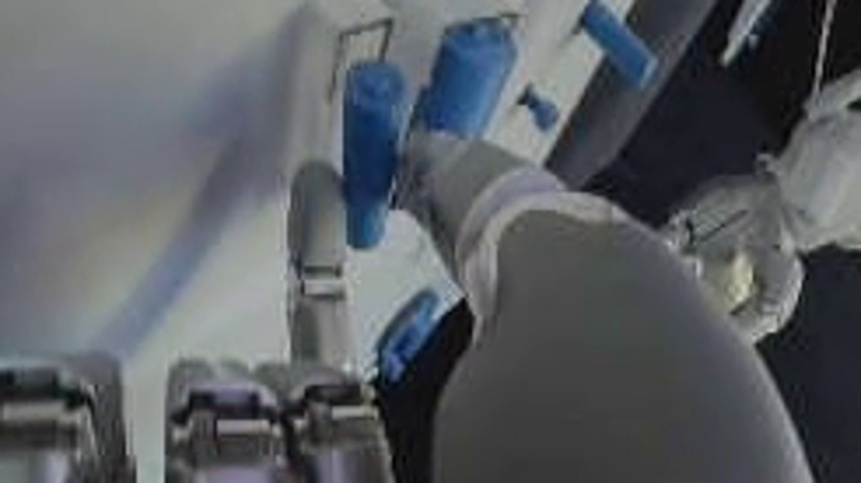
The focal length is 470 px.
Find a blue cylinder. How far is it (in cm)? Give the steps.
Position in the image: (624, 50)
Edges: (584, 10), (648, 74)
Size in the image = sqrt((648 - 584)^2 + (74 - 10)^2) = 91 px
Actual size ≈ 4.0 cm
Depth = focal length * actual size / size in the image = 470 * 4.0 / 91 = 20.7 cm
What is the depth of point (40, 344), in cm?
10.7
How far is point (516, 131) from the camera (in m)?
0.257
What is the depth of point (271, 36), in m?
0.108
